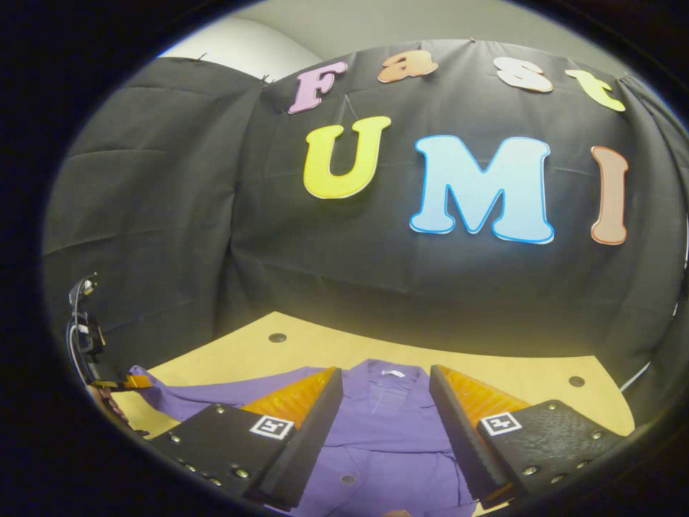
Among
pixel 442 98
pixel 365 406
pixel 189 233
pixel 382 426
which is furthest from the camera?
pixel 189 233

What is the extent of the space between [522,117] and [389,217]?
1.700 ft

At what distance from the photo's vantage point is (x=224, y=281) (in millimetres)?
983

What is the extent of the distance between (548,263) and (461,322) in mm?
288

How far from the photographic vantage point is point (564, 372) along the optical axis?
1.028 ft

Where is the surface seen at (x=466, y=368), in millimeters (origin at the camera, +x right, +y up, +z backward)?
(293, -318, -457)

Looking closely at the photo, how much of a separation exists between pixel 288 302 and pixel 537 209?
0.855 m

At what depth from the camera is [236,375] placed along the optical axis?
1.378 feet

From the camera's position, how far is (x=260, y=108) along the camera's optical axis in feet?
3.020

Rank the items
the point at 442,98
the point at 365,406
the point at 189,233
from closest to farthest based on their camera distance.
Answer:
the point at 365,406 → the point at 442,98 → the point at 189,233

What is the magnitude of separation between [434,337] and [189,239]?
40.23 inches

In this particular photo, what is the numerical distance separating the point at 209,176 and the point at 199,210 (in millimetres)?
179

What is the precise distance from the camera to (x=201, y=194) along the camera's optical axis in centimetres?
84.8

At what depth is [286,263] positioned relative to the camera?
821 millimetres

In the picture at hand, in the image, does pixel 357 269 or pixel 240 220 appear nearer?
pixel 357 269

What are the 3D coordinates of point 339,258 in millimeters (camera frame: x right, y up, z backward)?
(-15, 1, -699)

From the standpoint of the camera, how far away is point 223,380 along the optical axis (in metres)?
0.392

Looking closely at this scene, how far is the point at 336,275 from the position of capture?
709mm

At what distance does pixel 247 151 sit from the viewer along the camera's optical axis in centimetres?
94.9

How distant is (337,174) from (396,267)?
400mm

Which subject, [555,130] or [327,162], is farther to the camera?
[327,162]

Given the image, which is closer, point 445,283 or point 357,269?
point 445,283

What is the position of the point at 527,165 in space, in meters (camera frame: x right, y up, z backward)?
(0.420, 0.263, -0.377)
